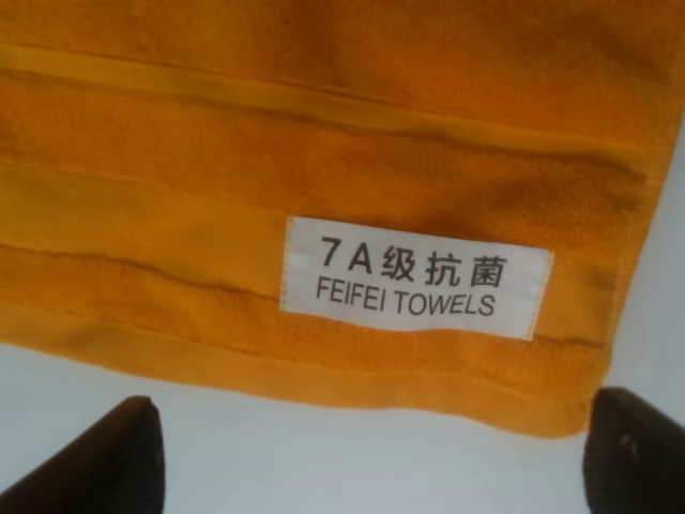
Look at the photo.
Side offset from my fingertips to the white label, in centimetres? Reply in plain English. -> I'd say 0.4 cm to the right.
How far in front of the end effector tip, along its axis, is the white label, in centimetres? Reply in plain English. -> Around 7.9 cm to go.
